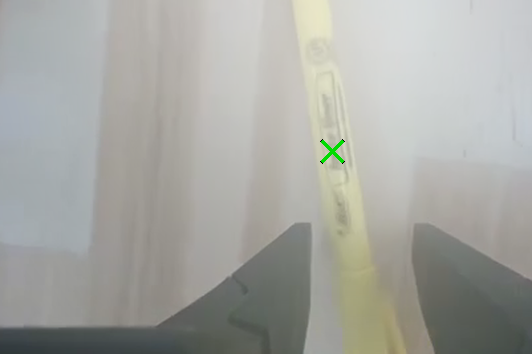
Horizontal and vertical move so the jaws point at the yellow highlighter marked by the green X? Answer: Getting the TCP in line with the yellow highlighter marked by the green X takes 8 mm left and 20 mm up.
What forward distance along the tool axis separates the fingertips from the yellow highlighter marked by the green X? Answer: The remaining forward travel before the fingers are even with the yellow highlighter marked by the green X is 9 mm.
